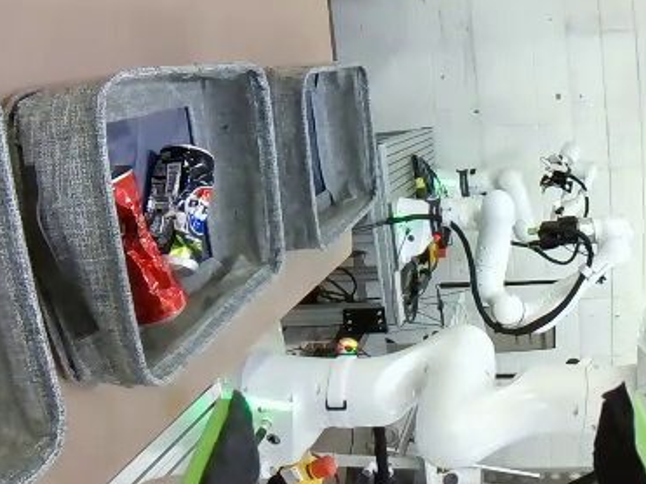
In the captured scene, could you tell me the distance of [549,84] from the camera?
10.770 ft

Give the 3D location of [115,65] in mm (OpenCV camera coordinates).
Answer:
(-184, -154, 523)

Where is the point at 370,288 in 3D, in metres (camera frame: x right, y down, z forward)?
(0.172, 0.170, 2.324)

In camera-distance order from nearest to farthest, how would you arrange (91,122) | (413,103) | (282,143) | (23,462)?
(23,462), (91,122), (282,143), (413,103)

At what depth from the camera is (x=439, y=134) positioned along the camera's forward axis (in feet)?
11.661

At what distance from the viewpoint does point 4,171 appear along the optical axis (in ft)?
1.036

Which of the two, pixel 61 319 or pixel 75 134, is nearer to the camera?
pixel 75 134

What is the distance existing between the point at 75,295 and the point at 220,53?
0.380 metres

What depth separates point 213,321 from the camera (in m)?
0.534

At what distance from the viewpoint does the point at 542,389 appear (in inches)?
32.60

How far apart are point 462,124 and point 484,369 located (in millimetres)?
2791

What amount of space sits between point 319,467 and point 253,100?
0.713m

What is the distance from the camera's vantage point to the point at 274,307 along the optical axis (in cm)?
82.2

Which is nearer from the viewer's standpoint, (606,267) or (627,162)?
(606,267)

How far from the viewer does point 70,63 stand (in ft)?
1.534

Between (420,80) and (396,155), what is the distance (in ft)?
4.820

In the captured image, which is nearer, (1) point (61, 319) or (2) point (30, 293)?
(2) point (30, 293)

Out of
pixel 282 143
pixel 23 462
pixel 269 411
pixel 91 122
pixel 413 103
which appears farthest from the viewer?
pixel 413 103

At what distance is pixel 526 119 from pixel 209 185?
3124 millimetres

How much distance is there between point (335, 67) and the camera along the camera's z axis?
2.676ft

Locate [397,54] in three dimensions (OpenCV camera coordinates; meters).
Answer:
(0.420, -1.085, 3.537)

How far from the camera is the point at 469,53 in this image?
339.3 centimetres

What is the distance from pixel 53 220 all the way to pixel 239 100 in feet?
0.951
